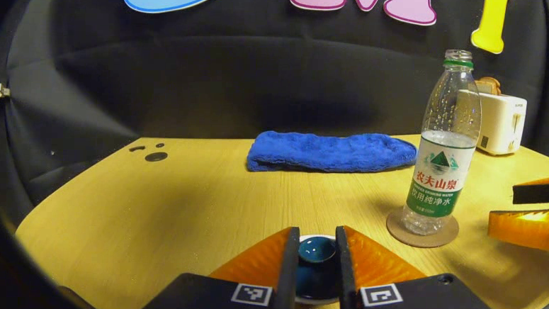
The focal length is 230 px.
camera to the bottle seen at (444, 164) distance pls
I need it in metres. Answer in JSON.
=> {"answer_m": 0.150}
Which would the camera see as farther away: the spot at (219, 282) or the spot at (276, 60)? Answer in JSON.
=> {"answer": "spot at (276, 60)"}
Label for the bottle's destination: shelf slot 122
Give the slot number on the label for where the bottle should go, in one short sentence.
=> The bottle should go in shelf slot 122.
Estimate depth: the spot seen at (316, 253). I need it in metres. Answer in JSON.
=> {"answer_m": 0.119}
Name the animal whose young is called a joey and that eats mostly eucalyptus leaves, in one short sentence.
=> That animal is the koala.
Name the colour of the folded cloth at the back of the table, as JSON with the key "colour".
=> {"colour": "blue"}
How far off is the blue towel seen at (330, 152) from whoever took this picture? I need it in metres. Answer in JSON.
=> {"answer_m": 0.406}
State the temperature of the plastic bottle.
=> Can't tell from the photo.
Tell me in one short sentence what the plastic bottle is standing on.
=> The bottle is standing on a round brown coaster.
